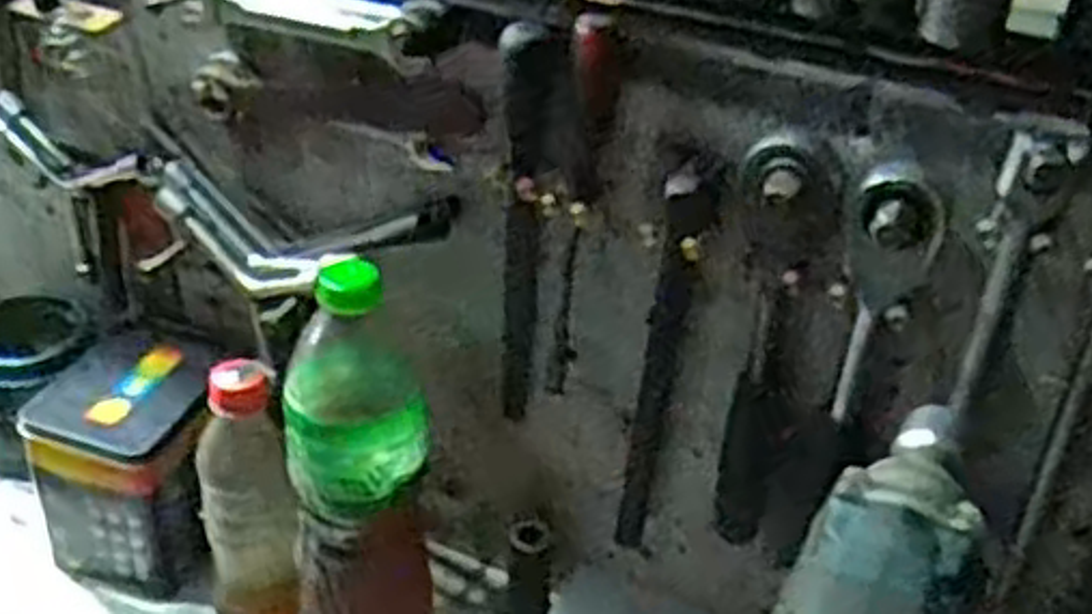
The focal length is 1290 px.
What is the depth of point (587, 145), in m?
0.636
